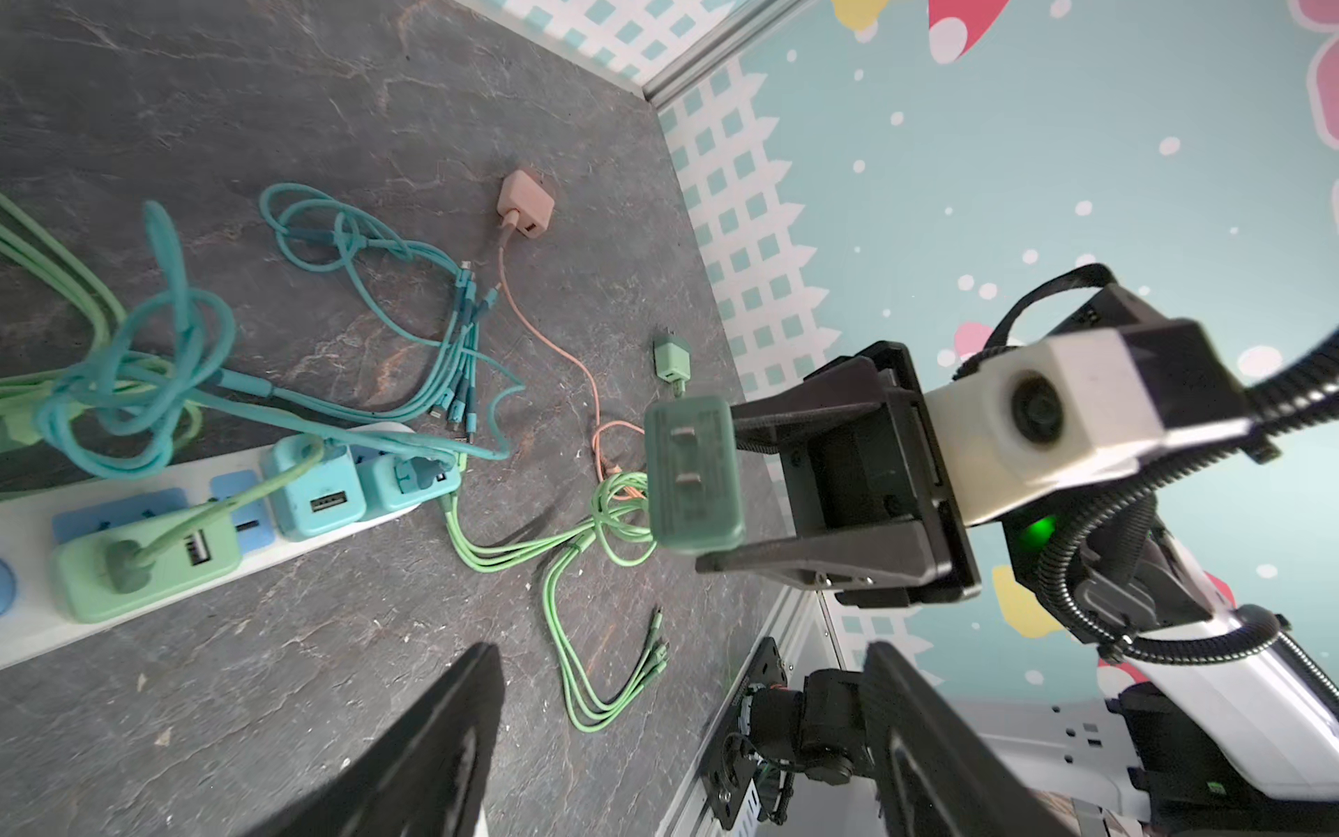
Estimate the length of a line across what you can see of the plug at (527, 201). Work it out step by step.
Real span ≈ 4.5 cm
Edges: (500, 194), (552, 209)
Span in pixels = √((552 − 500)² + (209 − 194)²) = 54 px
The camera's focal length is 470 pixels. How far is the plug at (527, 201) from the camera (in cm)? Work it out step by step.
Distance from the camera = focal length × real span / span in pixels = 470 × 4.5 / 54 = 39.2 cm
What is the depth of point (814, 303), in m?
0.705
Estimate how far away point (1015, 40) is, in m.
0.533
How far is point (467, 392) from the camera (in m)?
0.340
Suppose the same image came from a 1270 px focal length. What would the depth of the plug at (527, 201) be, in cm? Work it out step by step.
Distance from the camera = focal length × real span / span in pixels = 1270 × 4.5 / 54 = 105.8 cm
